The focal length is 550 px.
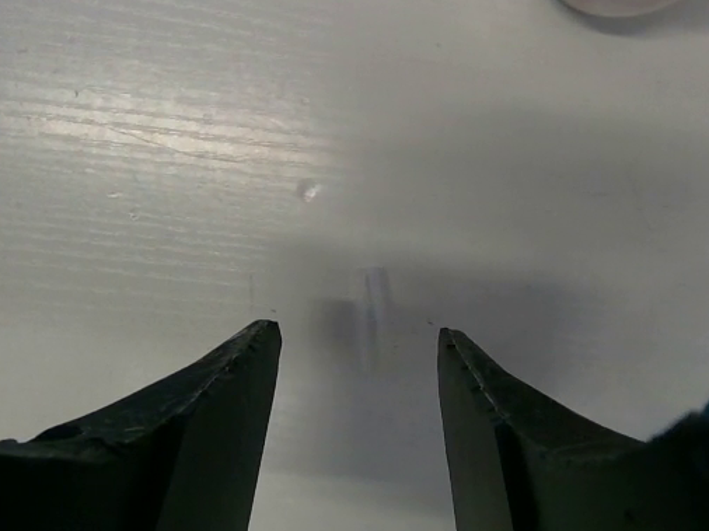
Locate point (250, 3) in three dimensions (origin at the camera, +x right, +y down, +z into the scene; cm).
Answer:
(-3.1, -7.9, 16.8)

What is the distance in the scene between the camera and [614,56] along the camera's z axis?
16.8 cm

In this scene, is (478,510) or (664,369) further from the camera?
(664,369)

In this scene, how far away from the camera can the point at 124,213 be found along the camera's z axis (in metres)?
0.179

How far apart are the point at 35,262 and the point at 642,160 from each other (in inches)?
7.85

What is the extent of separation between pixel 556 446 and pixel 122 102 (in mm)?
161

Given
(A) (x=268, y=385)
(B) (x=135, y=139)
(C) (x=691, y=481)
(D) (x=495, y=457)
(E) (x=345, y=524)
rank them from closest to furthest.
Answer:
(C) (x=691, y=481) → (D) (x=495, y=457) → (A) (x=268, y=385) → (B) (x=135, y=139) → (E) (x=345, y=524)

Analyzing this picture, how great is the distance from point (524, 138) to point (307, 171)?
0.228ft

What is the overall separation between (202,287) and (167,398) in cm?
9.3

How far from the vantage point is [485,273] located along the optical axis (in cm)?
18.0

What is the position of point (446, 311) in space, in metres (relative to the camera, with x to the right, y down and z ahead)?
(0.031, 0.015, 0.182)

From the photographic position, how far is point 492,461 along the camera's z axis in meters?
0.075

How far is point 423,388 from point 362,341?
1.07 inches

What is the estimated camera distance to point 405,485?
7.59 inches

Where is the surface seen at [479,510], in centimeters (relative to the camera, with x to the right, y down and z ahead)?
(2.0, 3.9, 8.5)

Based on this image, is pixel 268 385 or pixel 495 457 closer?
pixel 495 457

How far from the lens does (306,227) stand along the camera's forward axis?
17.9 cm

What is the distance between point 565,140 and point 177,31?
125 mm

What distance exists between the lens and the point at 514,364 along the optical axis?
0.607ft

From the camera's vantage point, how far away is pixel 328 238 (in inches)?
7.05

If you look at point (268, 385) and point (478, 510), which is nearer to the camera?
point (478, 510)

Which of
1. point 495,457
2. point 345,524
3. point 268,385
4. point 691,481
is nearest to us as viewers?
point 691,481

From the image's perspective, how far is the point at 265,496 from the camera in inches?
7.65
